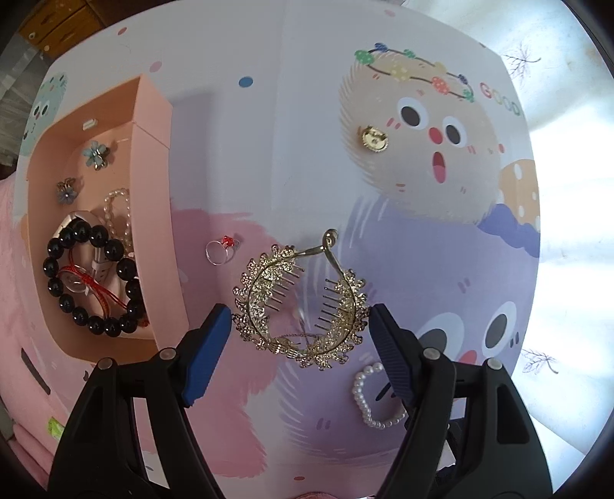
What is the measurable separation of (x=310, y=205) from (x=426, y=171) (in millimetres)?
96

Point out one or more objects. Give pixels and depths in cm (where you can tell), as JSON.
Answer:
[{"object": "gold rhinestone hair comb", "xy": [301, 307], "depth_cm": 15.7}, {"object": "black bead bracelet", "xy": [92, 284]}, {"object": "pink jewelry box", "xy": [161, 230], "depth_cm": 13.0}, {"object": "red stone", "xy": [221, 250], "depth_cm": 15.0}, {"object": "gold brooch", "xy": [374, 140], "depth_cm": 15.1}]

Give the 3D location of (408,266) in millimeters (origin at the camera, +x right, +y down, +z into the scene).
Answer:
(80, 19, 162)

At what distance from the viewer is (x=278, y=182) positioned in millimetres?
151

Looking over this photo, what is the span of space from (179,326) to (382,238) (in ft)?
0.496

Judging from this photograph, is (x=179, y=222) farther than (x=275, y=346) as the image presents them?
Yes

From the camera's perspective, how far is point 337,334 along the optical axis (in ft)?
0.395

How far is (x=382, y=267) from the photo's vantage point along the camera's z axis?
0.160 m

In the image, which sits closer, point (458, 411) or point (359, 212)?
point (359, 212)

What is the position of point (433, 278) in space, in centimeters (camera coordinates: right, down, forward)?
(10.6, 3.0, 16.5)

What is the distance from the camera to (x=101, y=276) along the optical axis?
0.423 feet

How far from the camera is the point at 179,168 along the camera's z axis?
144 millimetres

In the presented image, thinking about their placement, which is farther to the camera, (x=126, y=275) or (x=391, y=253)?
(x=391, y=253)

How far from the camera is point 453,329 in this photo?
17.1 cm

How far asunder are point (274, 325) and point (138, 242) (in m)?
0.103

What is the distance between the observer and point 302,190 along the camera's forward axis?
0.500 feet

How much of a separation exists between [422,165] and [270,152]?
0.115m

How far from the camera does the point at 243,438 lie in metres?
0.160
